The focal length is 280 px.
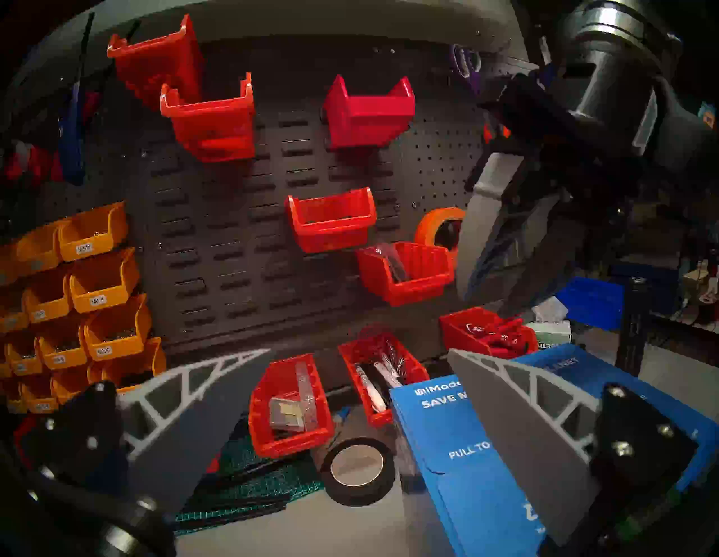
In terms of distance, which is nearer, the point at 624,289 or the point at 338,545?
the point at 338,545

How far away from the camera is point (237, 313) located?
1.522 feet

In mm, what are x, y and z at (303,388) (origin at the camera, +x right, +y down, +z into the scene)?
(-79, 157, 386)

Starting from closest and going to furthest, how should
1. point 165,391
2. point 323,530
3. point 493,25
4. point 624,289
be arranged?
point 165,391 < point 323,530 < point 624,289 < point 493,25

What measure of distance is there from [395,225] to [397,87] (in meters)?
0.23

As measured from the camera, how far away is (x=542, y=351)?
0.766 ft

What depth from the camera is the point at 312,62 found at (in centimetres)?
43.4

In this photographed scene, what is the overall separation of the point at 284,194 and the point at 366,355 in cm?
32.2

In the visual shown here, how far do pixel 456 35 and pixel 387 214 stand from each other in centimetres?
57.0

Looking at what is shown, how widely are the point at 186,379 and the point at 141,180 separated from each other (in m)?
0.47

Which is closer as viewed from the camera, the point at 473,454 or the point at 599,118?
the point at 599,118

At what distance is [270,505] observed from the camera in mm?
349

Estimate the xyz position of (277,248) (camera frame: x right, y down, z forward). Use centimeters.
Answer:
(-14.0, -5.4, 46.7)

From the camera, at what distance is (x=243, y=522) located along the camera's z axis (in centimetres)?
32.1

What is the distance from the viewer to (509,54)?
656mm

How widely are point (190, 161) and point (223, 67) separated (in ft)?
0.56

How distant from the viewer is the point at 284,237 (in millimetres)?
468

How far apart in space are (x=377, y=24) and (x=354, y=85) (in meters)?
0.27

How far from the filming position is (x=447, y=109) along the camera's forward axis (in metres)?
0.52

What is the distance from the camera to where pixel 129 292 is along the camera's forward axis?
0.35 m

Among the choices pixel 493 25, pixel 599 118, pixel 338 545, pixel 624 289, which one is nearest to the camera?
pixel 599 118

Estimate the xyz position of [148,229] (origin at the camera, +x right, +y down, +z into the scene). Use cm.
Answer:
(-33.8, -8.0, 40.1)

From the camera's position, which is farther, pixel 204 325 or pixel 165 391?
pixel 204 325
